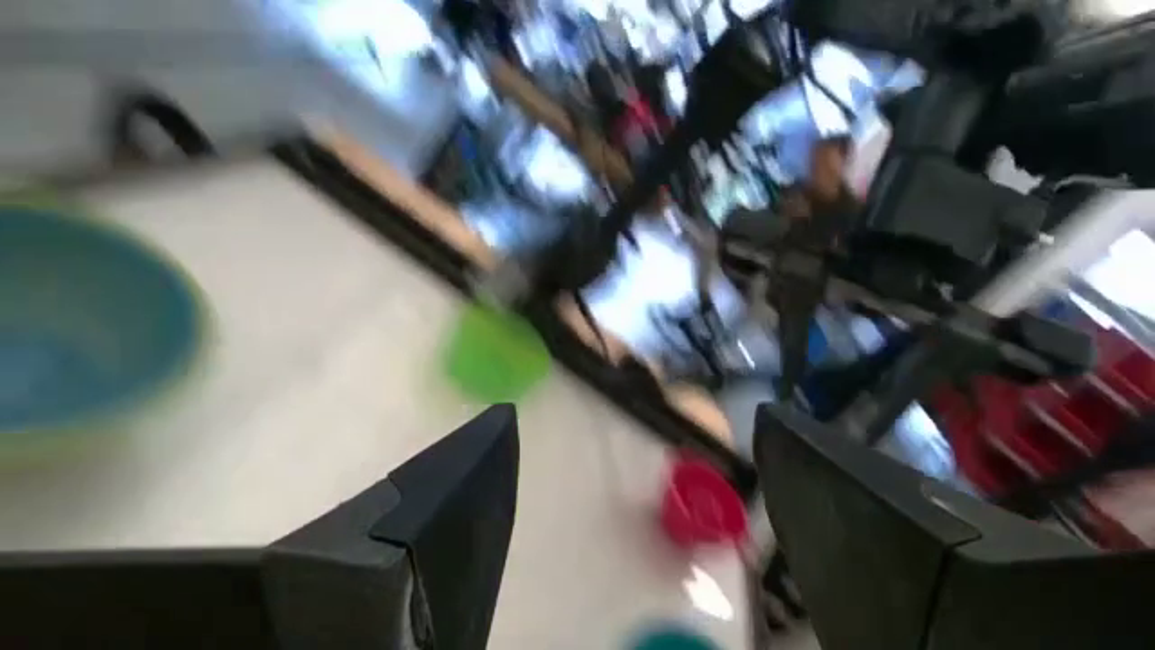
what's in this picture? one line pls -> A blurry, tilted view past two dark gripper fingers of a pale tabletop with colourful round items on it and robot hardware behind.
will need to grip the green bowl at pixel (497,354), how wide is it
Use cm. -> Around 12.8 cm.
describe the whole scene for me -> A pale table, seen at a steep tilt and out of focus, holds a big blue-green round dish, a bright green cup-like item, a pinkish-red one and part of a teal one. Two dark gripper fingers stick up from the bottom of the frame. Beyond the table edge there's black robotic equipment, something red on the right and a bright, cluttered room.
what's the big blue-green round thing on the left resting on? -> It's resting on the pale tabletop.
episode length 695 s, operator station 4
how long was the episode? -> The episode was 695 s long.
